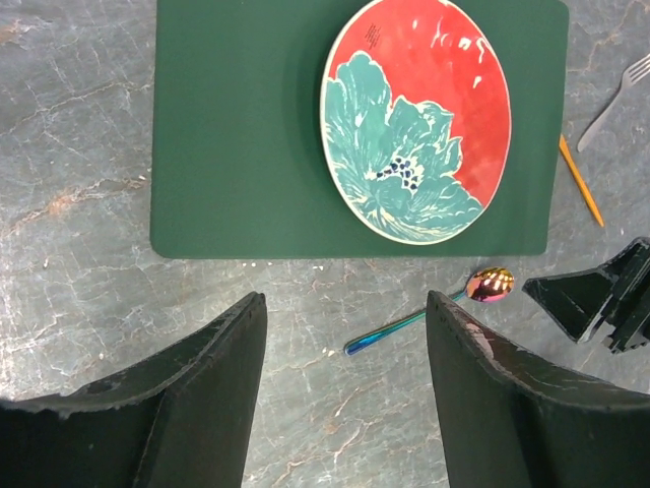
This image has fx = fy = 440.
The spot at pixel <512, 266>: more than 40 inches from the lens or not? -> No.
What's the distance between the spot at pixel <523, 267> and the spot at pixel <166, 237>? -> 15.8 inches.
In terms of distance to the camera, which is greater: the spot at pixel <78, 324> or the spot at pixel <523, 267>? -> The spot at pixel <523, 267>.
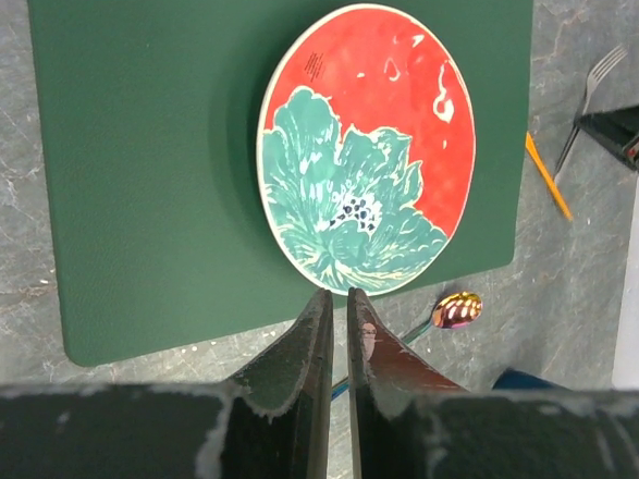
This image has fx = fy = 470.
The spot at pixel <155, 271>: more than 21 inches from the lens or not? -> No.
What's the distance between the spot at pixel <597, 220> and the spot at pixel <442, 334>? -> 13.2 inches.
In terms of distance to the camera, which is greater: the spot at pixel <442, 334> or the spot at pixel <219, 290>? -> The spot at pixel <442, 334>.
